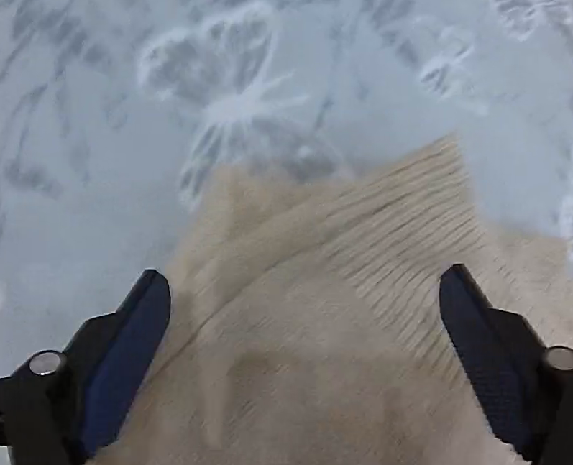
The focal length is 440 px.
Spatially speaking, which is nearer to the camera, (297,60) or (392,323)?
(392,323)

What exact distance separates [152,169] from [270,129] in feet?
0.184

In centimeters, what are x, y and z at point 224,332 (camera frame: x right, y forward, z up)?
(-2.3, 15.9, -3.7)

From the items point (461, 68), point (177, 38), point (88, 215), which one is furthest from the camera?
point (461, 68)

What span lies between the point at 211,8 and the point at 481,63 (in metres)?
0.177

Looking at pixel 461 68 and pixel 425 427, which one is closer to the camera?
pixel 425 427

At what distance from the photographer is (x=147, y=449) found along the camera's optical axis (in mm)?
142

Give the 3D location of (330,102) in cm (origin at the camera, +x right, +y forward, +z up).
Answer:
(2.1, 20.8, 6.3)

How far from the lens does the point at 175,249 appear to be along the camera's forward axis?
0.169 metres

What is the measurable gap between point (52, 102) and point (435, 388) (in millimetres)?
204

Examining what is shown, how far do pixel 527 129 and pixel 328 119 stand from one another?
145 millimetres

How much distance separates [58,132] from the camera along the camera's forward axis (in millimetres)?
164

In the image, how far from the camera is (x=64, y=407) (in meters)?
0.070

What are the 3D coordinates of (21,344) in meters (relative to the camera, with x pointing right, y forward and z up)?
(-0.099, 0.142, -0.046)

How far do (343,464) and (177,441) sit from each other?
0.212ft

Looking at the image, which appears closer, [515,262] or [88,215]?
[88,215]

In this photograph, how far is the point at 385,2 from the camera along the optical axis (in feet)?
0.792

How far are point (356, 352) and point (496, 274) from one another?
85 mm

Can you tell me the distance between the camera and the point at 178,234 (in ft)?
0.561

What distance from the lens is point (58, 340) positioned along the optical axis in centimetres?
14.7

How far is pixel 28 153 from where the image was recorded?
0.158 m

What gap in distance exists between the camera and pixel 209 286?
16.1 centimetres

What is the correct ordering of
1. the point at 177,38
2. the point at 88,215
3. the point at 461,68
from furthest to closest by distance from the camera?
1. the point at 461,68
2. the point at 177,38
3. the point at 88,215
